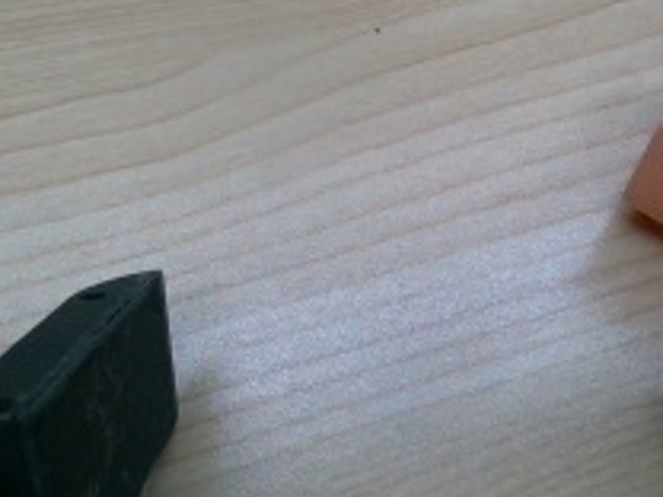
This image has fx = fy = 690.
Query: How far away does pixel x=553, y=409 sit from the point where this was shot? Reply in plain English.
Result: Roughly 10.0 cm from the viewpoint.
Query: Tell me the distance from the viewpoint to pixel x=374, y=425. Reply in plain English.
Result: 10.1 cm, roughly.
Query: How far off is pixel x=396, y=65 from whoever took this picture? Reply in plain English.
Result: I'd say 13.7 cm.
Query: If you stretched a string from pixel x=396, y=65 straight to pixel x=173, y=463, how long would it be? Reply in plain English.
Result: Estimated: 8.4 cm.
